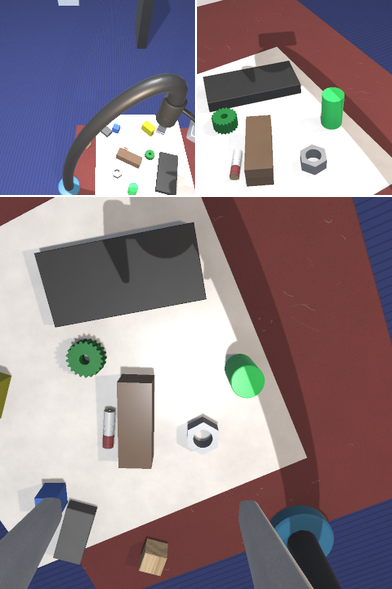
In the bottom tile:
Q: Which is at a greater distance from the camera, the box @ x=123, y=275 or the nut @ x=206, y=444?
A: The nut
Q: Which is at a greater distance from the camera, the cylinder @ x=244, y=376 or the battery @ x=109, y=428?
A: The battery
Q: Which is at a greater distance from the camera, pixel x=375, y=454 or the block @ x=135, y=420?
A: Pixel x=375, y=454
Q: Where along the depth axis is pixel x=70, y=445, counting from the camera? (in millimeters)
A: 484 millimeters
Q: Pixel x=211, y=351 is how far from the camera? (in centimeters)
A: 45.4 centimeters
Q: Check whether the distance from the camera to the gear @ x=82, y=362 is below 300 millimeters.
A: No
